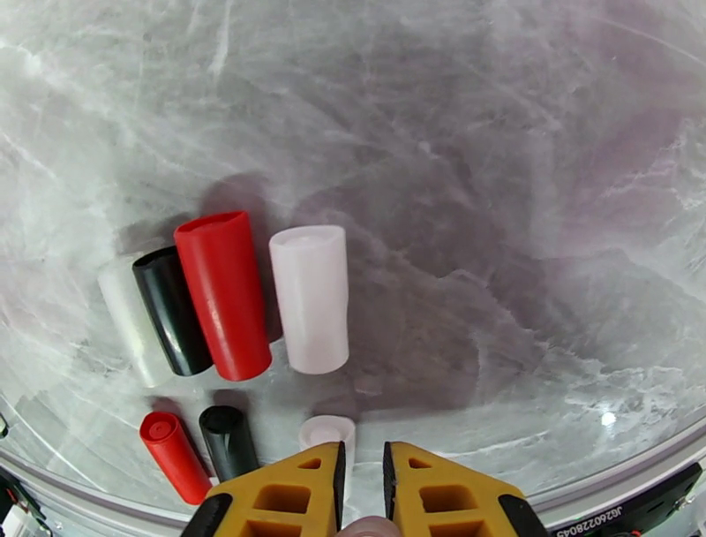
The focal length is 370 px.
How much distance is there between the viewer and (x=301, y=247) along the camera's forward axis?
0.07 m

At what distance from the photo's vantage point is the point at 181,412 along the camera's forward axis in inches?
4.36

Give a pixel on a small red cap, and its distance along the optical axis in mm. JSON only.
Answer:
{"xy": [175, 454], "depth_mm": 102}

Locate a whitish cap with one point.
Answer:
[326,434]

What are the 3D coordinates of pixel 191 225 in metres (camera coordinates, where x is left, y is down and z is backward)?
(0.039, -0.010, -0.079)

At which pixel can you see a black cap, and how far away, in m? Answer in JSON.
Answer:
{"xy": [229, 440], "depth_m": 0.099}

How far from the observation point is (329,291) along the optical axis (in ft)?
0.26

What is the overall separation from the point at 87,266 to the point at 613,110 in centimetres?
15.7

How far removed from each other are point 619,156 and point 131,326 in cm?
13.6

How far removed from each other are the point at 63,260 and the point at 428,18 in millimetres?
127

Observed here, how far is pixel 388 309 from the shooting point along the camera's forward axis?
93 millimetres

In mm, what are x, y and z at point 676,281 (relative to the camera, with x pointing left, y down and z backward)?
(-104, 4, -88)

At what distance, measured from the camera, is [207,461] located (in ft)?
0.39

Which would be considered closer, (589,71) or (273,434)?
(589,71)

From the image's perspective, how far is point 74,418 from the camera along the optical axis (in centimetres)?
12.1

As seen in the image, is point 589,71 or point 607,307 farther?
point 607,307

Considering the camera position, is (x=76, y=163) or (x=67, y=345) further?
(x=67, y=345)

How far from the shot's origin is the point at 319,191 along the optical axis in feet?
0.27

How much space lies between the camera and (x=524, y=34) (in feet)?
0.22

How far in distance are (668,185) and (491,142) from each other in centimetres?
6.1
